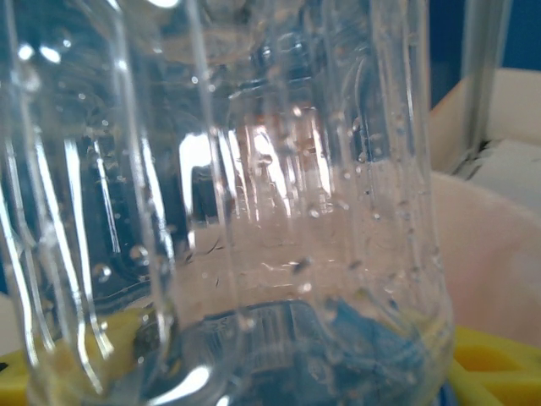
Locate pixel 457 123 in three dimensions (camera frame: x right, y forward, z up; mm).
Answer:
(337, 595, 142)

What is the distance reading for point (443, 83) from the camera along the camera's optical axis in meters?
0.506

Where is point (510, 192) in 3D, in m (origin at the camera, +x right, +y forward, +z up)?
(0.378, 0.521, 0.016)

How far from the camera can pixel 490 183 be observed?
54.2 centimetres

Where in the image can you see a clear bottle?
(254,212)

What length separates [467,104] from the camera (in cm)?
57.6

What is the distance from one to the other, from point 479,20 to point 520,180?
0.254m

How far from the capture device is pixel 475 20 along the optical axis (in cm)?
48.0

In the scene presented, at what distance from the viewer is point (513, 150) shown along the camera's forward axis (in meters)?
0.573

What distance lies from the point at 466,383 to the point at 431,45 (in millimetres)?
491

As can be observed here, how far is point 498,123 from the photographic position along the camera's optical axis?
1.939ft

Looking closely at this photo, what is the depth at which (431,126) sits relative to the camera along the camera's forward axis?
1.751 feet

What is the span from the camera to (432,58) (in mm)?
457
